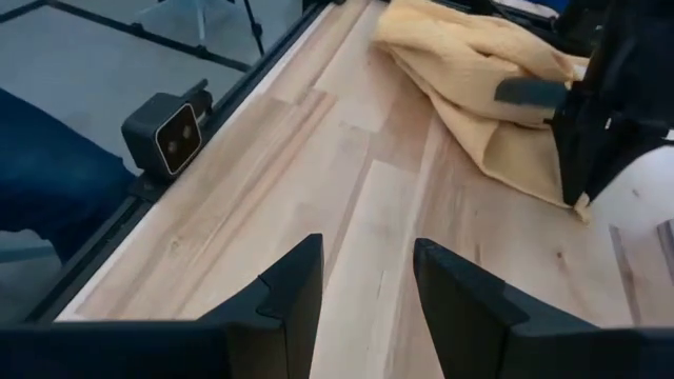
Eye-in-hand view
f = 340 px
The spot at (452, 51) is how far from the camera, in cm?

Roughly 32.6 cm.

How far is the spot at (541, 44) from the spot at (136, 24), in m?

Close to 2.093 m.

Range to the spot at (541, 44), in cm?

31.2 cm, roughly.

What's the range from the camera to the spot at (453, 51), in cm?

32.6 cm from the camera.

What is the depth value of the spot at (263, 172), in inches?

11.2 in, roughly.

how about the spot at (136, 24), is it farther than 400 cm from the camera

no

